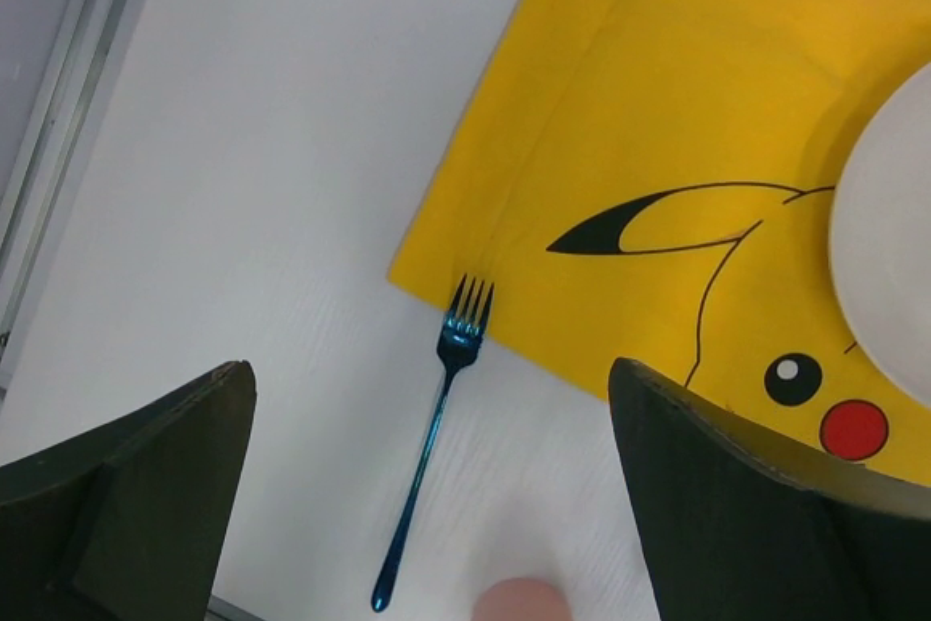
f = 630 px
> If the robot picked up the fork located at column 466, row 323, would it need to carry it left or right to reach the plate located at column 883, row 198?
right
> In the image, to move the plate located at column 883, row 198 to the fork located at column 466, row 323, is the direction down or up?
down
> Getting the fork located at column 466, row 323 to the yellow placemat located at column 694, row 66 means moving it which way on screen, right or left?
right
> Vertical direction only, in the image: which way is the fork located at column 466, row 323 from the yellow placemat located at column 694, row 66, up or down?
down
